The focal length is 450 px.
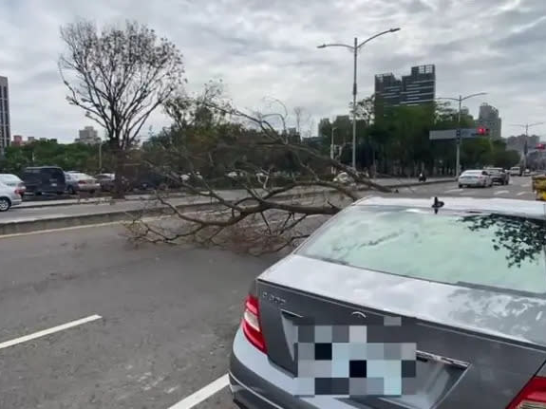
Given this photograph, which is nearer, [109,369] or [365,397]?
[365,397]

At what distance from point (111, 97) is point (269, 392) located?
3014 cm

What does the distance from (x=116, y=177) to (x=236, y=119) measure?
448cm

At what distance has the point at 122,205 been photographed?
1950 centimetres

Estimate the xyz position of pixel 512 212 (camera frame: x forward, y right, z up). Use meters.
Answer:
(3.05, 1.58, -0.05)

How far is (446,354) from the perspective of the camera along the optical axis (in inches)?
74.0

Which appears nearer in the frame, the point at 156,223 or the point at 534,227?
the point at 534,227

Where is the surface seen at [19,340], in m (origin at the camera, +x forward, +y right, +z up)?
(4.58, -2.60, -1.39)

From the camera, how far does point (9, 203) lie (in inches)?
789

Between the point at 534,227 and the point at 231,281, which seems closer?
the point at 534,227

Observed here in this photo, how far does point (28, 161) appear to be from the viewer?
235ft

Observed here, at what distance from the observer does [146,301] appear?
6.03m

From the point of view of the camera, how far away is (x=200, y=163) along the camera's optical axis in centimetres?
1045

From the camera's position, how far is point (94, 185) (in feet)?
99.0

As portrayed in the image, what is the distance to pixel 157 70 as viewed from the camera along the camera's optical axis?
3013 cm

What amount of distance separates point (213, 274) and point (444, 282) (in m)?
5.66

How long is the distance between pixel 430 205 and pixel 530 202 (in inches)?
28.6

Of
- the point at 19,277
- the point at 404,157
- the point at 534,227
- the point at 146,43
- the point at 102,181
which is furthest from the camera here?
the point at 404,157

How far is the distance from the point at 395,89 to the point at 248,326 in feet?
246

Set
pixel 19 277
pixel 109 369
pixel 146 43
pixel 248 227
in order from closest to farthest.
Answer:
pixel 109 369 → pixel 19 277 → pixel 248 227 → pixel 146 43

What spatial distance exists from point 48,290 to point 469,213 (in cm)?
573

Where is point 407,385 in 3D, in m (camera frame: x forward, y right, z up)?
(1.98, 0.58, -0.78)

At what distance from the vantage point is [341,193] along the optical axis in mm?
10253
